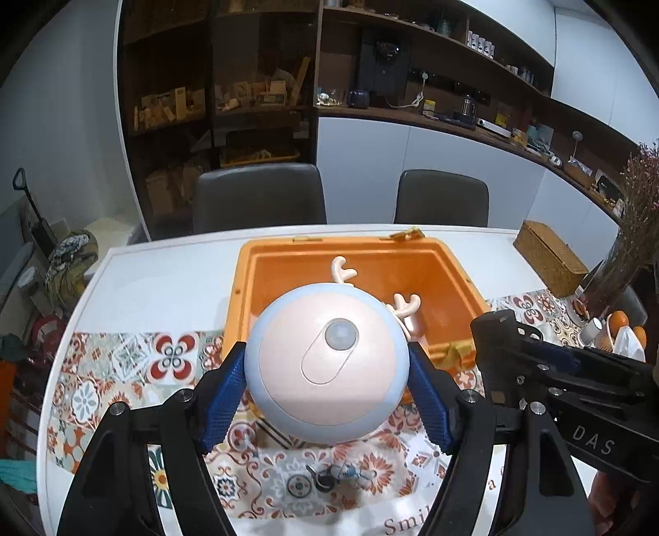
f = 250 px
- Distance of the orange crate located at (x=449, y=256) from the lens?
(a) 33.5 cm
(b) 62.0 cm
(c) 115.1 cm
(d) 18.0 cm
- a
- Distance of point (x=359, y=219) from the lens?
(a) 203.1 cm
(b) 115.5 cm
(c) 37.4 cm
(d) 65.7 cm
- b
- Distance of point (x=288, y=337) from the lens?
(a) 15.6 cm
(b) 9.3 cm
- b
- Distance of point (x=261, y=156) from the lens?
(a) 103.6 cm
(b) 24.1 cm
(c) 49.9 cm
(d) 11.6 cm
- a
